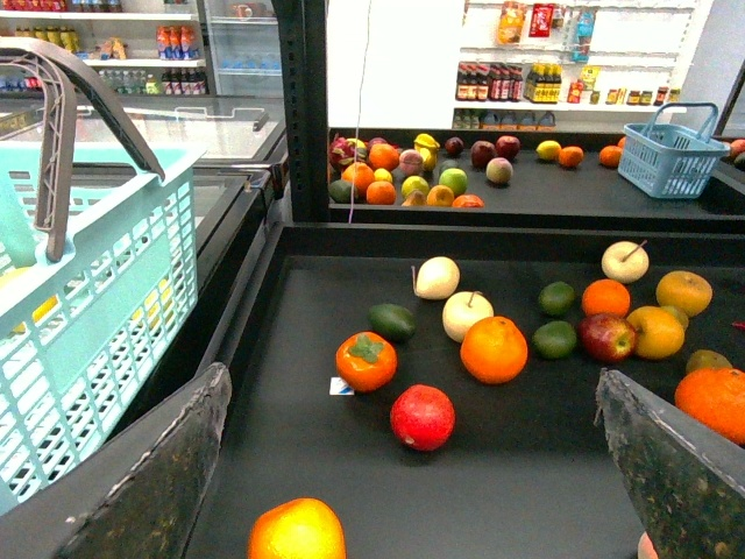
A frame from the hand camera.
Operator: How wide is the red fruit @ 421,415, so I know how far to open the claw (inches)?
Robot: Something like 3.1 in.
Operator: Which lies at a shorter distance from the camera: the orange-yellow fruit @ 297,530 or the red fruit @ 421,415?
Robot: The orange-yellow fruit is the nearer one.
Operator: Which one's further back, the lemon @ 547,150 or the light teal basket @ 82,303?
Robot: The lemon sits farther back.
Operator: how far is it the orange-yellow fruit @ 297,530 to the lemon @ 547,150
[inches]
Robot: They're about 63.2 in apart.
